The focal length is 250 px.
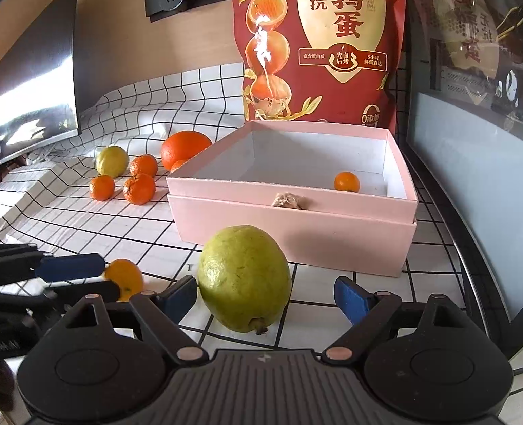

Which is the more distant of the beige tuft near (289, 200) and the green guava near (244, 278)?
the beige tuft

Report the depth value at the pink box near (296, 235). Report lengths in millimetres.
185 mm

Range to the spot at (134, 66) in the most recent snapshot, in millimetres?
472 mm

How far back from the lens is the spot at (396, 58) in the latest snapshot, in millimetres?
251 mm

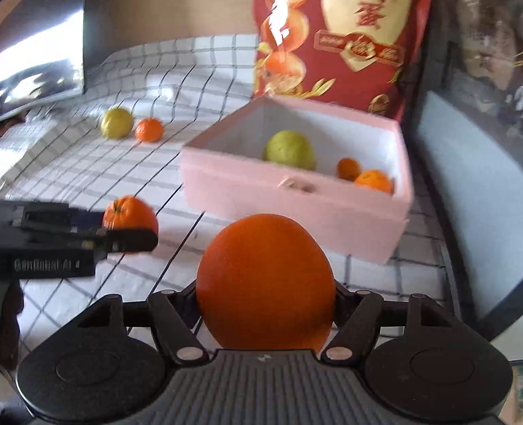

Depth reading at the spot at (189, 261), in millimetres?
203 mm

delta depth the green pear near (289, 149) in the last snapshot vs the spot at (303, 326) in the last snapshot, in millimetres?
151 mm

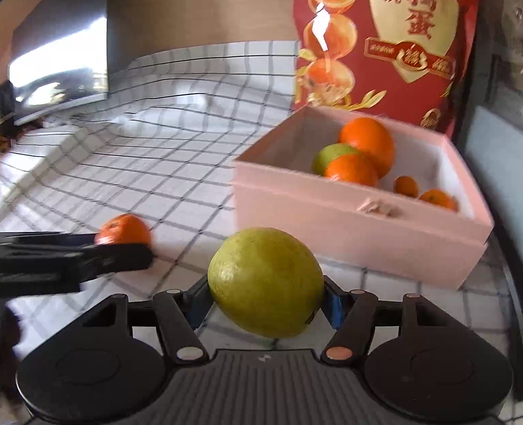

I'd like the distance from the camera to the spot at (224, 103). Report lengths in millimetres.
424 mm

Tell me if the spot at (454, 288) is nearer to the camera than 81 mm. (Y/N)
N

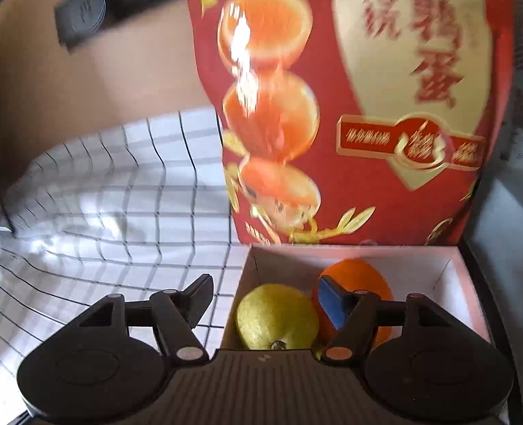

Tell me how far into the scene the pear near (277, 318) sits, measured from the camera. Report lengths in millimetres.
150 mm

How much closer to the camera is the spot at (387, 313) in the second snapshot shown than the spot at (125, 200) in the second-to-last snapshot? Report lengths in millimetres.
190 mm

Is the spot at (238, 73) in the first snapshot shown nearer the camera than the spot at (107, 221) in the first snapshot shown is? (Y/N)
N

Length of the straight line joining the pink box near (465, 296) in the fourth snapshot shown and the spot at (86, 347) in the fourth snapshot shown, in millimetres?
247 mm

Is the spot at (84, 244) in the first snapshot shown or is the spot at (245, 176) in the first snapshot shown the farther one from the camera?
the spot at (245, 176) in the first snapshot shown

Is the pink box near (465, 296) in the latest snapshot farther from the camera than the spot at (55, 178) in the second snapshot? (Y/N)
N

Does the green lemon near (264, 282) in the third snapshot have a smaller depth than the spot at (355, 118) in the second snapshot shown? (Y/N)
Y

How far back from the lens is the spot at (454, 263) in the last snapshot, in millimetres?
179 mm

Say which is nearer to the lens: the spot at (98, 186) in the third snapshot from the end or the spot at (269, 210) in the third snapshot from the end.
the spot at (269, 210) in the third snapshot from the end

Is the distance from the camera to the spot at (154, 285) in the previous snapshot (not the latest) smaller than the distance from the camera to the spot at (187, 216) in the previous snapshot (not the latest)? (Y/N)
Y

